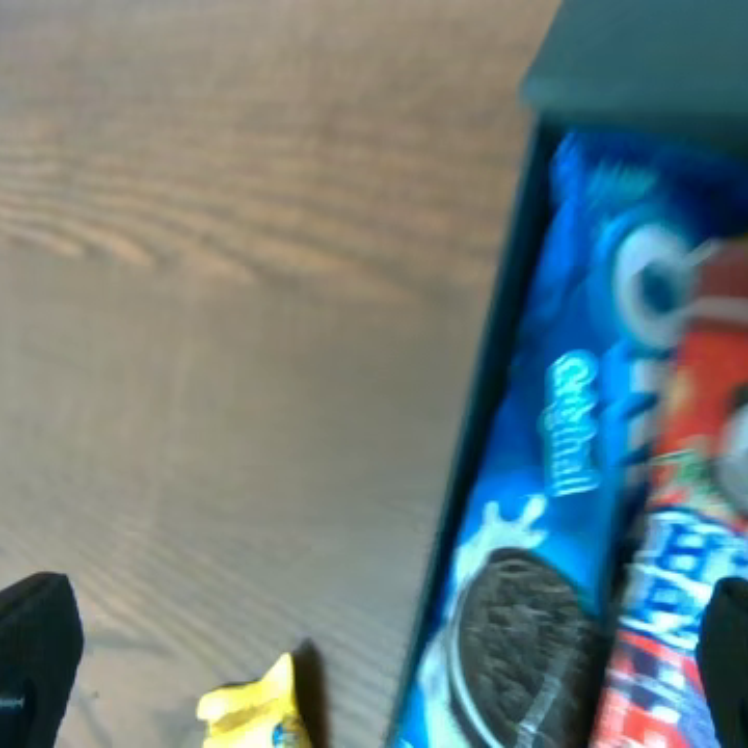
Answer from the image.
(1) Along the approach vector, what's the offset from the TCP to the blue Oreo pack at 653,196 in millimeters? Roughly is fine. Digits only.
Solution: 89
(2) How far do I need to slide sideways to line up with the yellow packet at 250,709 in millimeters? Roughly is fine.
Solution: left 54
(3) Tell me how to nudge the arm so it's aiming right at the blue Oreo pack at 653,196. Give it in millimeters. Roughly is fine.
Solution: right 64, up 40
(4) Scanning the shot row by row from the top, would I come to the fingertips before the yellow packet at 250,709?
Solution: yes
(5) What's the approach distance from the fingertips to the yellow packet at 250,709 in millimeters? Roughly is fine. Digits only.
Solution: 117
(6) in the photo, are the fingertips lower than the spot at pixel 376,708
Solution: no
